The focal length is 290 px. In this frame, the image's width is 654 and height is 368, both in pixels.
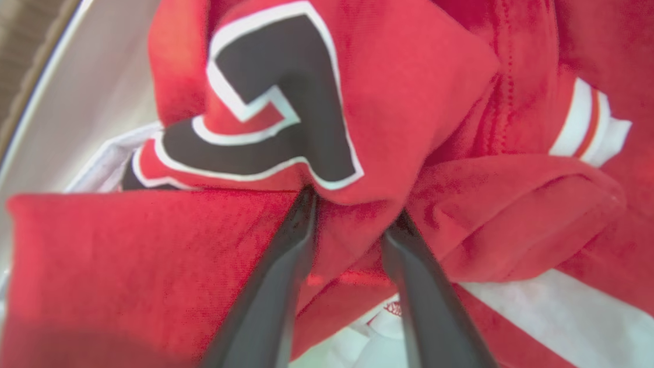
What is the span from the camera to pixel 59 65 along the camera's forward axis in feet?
0.77

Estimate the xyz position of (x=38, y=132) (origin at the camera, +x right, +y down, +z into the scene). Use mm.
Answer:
(-241, -43, 237)

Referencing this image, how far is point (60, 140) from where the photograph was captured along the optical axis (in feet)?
0.78

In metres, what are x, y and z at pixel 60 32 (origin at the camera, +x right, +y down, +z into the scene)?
(-0.218, -0.124, 0.235)

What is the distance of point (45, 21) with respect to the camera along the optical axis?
0.765 ft

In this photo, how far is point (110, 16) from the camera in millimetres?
234

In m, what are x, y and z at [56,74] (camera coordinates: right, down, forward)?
(-0.222, -0.090, 0.235)

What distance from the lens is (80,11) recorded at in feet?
0.77

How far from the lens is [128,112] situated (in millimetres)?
236

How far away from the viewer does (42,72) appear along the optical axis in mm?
236

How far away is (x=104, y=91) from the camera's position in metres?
0.24

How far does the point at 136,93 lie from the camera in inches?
9.28
